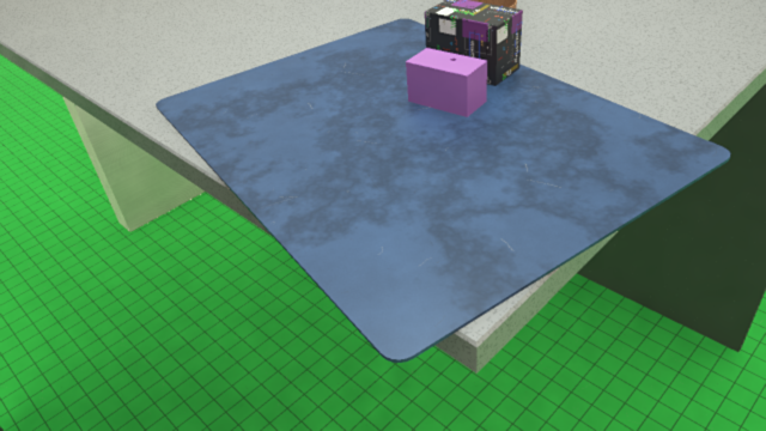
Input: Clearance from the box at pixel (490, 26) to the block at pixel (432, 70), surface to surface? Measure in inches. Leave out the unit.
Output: 1.2
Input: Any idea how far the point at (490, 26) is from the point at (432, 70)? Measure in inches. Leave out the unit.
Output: 2.8
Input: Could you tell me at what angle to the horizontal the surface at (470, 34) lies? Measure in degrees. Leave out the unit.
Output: 90
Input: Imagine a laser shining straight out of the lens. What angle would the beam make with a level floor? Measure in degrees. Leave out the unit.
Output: 38
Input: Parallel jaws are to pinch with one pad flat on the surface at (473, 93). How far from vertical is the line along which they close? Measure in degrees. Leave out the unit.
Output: 90
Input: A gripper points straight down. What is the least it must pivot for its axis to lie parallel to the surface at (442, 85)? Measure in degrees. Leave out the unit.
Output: 0
